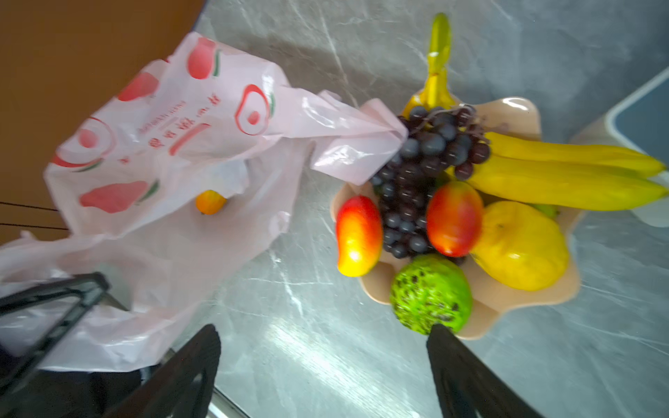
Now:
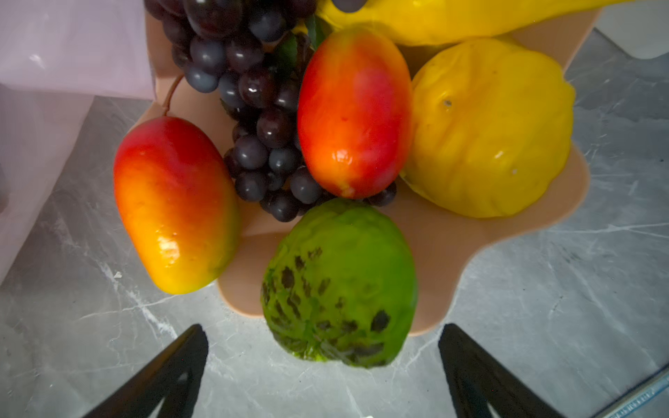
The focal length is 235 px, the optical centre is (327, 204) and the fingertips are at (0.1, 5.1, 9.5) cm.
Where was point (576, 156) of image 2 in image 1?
[571, 270]
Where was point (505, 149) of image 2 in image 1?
[522, 254]
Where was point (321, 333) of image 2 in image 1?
[426, 306]
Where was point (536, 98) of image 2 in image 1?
[541, 237]
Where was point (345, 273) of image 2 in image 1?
[442, 284]
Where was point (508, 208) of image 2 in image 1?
[525, 285]
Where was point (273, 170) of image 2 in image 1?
[399, 230]
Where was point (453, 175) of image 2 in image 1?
[497, 259]
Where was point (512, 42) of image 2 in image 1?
[536, 208]
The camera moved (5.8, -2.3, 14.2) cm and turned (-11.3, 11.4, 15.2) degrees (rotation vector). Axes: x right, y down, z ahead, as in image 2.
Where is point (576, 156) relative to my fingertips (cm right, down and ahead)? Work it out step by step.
Match in image 1: (571, 270)
Lens distortion: small
With the camera's turn undone = (571, 270) rotated by (11.3, -11.4, -15.2) degrees = (490, 167)
Disparity in x = 490 - 576 = -86 px
Pixels from centre = 490 - 327 = 163 px
Depth = (focal length × move right - pixels from centre × move ahead) / disparity = (235 × 5.8 - 163 × 14.2) / (-86) = (1363 - 2314.6) / (-86) = -951.6 / (-86) = 11.1 cm
Right of the camera ≈ 11.8 cm
Down from the camera ≈ -2.1 cm
Offset = (right, down, depth) - fingertips = (11.8, -2.1, 11.1) - (0.1, 5.1, 9.5) = (11.7, -7.2, 1.6) cm
Would closing now pinch that exact spot? no
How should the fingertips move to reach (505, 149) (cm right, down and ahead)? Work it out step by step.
Match in image 1: (522, 254)
Lens distortion: small
With the camera's turn undone = (522, 254) rotated by (11.3, -11.4, -15.2) degrees = (453, 164)
Disparity in x = 453 - 505 = -52 px
Pixels from centre = 453 - 327 = 126 px
Depth = (focal length × move right - pixels from centre × move ahead) / disparity = (235 × 5.8 - 126 × 14.2) / (-52) = (1363 - 1789.2) / (-52) = -426.2 / (-52) = 8.2 cm
Right of the camera = (x - centre x) × depth / focal length = (505 - 327) × 8.2 / 235 = 6.2 cm
Down from the camera = (y - centre y) × depth / focal length = (149 - 204) × 8.2 / 235 = -1.9 cm
Offset = (right, down, depth) - fingertips = (6.2, -1.9, 8.2) - (0.1, 5.1, 9.5) = (6.1, -7.0, -1.3) cm
Would closing now pinch that exact spot? no
